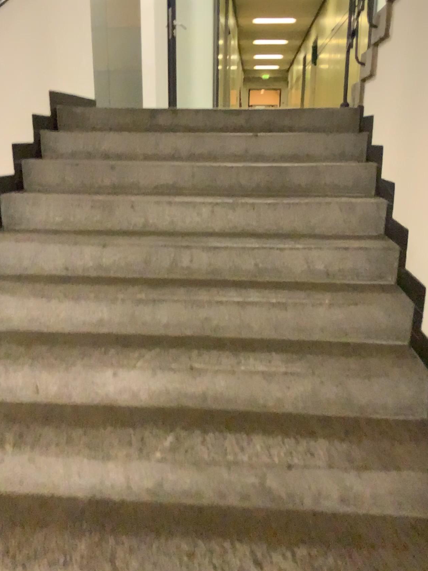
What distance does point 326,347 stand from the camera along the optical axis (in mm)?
2089

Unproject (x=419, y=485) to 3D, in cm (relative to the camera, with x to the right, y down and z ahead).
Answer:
(62, 60, 161)

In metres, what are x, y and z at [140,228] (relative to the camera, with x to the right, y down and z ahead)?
(-0.37, -0.28, 2.65)

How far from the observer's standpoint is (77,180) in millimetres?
2928

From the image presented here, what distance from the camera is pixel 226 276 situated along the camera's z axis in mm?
2363

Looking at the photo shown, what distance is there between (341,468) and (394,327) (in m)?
0.68

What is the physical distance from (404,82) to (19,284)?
1.90 meters

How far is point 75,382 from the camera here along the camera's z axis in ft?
6.29

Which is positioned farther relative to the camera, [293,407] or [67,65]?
[67,65]

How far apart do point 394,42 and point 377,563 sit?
2106mm

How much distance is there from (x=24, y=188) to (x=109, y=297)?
103 cm

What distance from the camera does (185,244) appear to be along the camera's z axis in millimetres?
2556

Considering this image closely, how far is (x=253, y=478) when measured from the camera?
1.65 metres

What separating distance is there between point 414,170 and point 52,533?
5.95 ft

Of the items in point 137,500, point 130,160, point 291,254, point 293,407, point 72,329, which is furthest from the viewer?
point 130,160

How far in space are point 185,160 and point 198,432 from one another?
5.48 ft

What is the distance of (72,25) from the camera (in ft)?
12.0

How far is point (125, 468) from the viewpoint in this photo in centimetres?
168

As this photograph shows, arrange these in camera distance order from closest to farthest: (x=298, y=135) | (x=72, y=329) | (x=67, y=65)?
1. (x=72, y=329)
2. (x=298, y=135)
3. (x=67, y=65)

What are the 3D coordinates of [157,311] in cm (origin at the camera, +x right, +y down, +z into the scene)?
(-23, 11, 216)

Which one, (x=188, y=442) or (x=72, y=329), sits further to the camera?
(x=72, y=329)

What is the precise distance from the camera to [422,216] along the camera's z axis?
2.04m
